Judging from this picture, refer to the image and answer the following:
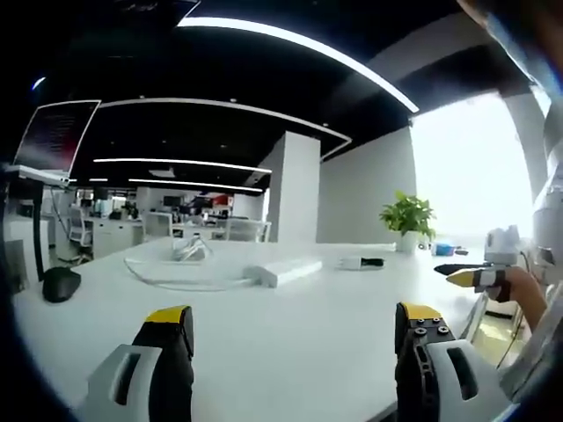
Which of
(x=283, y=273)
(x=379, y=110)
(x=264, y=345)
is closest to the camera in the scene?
(x=264, y=345)

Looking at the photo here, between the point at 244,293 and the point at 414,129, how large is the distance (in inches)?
123.13

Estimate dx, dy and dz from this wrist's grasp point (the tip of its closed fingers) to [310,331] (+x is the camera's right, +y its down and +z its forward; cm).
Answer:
(2.4, 6.9, 5.4)

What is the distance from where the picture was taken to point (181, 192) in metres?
5.10

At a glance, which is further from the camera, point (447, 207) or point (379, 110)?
point (379, 110)

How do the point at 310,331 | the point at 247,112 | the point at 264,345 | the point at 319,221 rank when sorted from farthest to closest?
the point at 319,221 → the point at 247,112 → the point at 310,331 → the point at 264,345

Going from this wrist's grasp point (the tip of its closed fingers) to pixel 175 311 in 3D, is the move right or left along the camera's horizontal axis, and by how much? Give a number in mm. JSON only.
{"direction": "left", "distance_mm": 65}

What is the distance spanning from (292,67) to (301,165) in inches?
85.29

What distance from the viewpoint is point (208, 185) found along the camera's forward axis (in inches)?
214.69

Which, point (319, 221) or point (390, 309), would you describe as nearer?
point (390, 309)

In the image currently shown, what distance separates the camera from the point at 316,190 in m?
3.99

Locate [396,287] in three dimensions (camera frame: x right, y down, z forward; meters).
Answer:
(0.218, 0.136, 0.322)

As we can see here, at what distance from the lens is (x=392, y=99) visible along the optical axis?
2.07 m

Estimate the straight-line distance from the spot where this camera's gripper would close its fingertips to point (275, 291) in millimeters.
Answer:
192

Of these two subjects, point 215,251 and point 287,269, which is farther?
point 215,251

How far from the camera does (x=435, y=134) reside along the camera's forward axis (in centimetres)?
180.5

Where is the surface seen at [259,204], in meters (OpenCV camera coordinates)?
(-0.983, -0.552, 5.784)

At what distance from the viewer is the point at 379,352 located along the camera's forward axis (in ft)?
0.42

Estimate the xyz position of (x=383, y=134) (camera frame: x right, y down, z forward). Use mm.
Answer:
(1674, -1574, 2763)

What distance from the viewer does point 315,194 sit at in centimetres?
398.9

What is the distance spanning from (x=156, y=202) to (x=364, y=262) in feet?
19.53

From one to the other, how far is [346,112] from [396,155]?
1.11 m

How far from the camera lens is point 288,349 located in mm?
141

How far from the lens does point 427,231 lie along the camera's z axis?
87.1 cm

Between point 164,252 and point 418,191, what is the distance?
2.85 meters

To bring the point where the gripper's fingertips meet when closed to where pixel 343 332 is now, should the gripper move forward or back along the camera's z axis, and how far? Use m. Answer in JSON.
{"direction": "forward", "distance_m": 0.047}

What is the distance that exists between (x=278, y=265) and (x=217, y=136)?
431.9 cm
